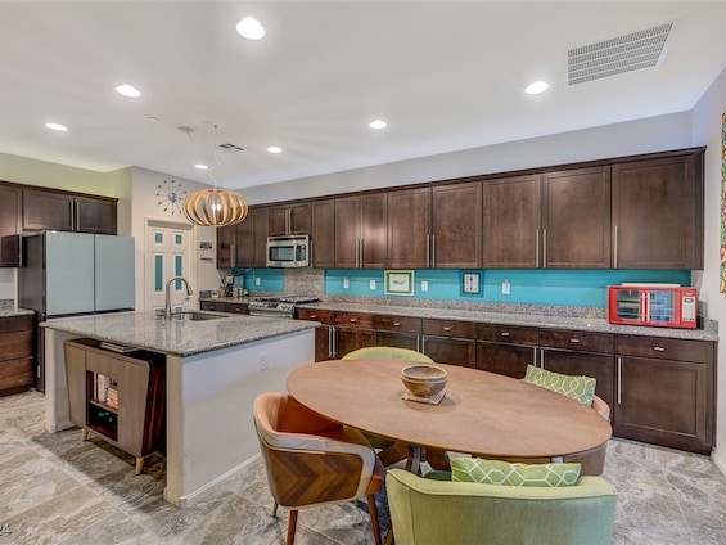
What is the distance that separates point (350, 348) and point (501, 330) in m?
1.70

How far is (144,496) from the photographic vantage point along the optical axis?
2.21m

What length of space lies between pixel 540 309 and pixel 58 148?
559cm

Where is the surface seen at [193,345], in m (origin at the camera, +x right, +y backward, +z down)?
(-1.01, -2.19, 0.43)

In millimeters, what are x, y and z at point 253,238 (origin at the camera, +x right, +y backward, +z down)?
(-1673, -5664, -518)

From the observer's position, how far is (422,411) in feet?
5.34

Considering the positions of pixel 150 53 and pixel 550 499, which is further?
pixel 150 53

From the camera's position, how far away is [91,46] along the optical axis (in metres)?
2.25

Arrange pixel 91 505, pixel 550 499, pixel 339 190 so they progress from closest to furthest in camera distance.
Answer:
pixel 550 499 < pixel 91 505 < pixel 339 190

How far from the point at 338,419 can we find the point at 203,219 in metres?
2.55

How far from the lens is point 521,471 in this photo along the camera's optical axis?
1177mm

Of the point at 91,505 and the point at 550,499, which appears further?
the point at 91,505

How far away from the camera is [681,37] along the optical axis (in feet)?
7.48

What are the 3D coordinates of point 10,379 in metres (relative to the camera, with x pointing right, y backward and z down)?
(-3.76, -3.87, 1.15)

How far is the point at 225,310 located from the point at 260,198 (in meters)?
1.91

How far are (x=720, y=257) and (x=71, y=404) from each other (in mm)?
4891

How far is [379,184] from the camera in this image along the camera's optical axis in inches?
195

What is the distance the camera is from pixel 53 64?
243 centimetres

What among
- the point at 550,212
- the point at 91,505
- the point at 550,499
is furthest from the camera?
the point at 550,212

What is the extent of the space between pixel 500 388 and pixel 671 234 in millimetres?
2301

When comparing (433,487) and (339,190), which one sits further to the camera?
(339,190)

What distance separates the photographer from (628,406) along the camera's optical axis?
9.95ft

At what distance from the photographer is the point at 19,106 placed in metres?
3.05
